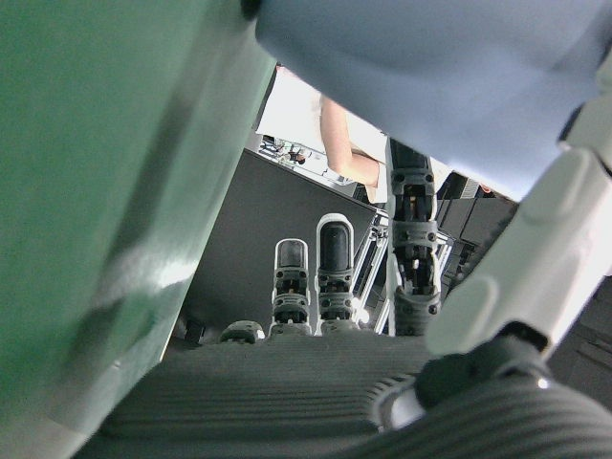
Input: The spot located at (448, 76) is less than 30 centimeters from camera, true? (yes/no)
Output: Yes
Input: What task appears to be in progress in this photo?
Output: Reaching for or grasping an object
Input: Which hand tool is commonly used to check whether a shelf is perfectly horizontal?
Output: A spirit level
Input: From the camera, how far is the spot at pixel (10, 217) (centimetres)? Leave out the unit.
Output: 6.0
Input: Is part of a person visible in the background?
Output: Yes, a person's arm is visible in the background.
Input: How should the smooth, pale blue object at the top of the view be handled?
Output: Gently, with a steady, even grip
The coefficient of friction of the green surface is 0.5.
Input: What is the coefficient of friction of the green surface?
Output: 0.5
